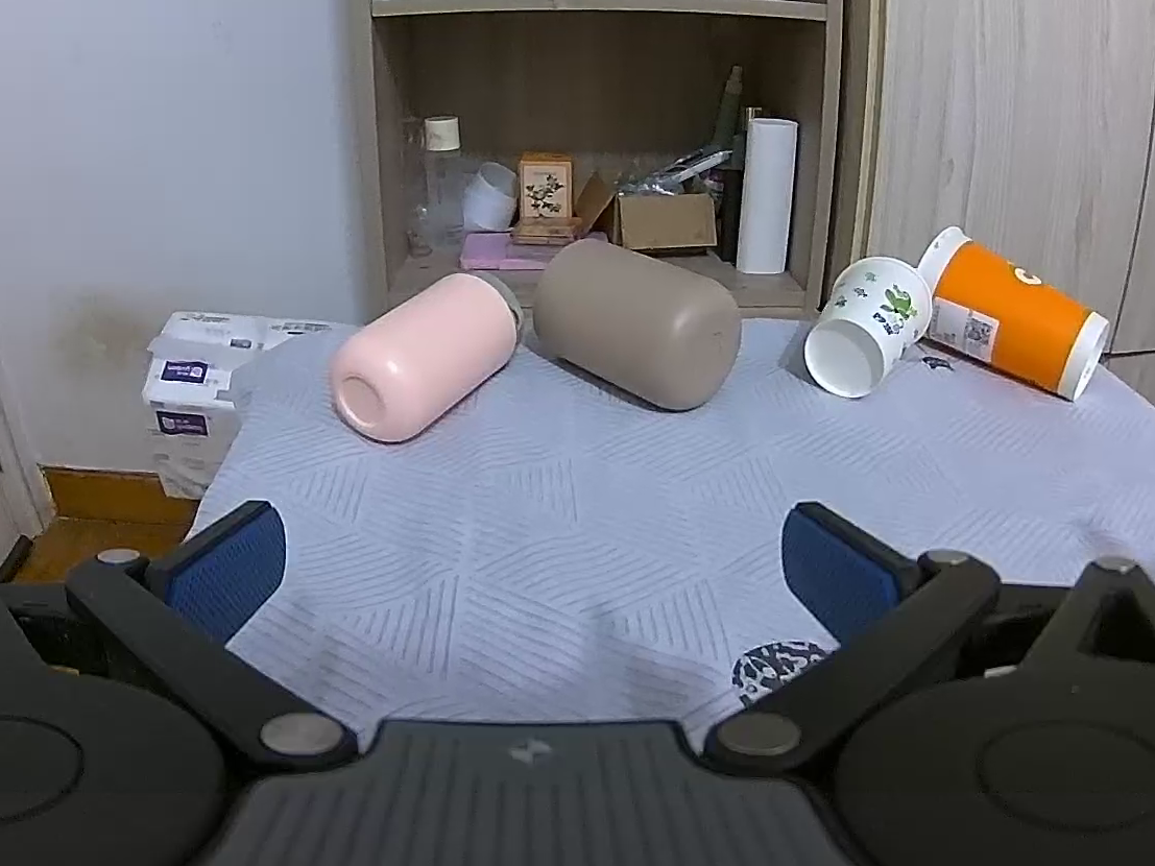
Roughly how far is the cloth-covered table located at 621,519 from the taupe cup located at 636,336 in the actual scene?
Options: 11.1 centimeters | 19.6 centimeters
11.1 centimeters
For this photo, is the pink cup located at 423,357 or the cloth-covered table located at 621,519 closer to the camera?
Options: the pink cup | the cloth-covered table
the cloth-covered table
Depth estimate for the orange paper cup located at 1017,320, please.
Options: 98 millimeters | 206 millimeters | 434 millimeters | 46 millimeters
434 millimeters
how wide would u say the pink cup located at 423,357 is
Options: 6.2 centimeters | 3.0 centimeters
6.2 centimeters
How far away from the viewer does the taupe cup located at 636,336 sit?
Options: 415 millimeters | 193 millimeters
415 millimeters
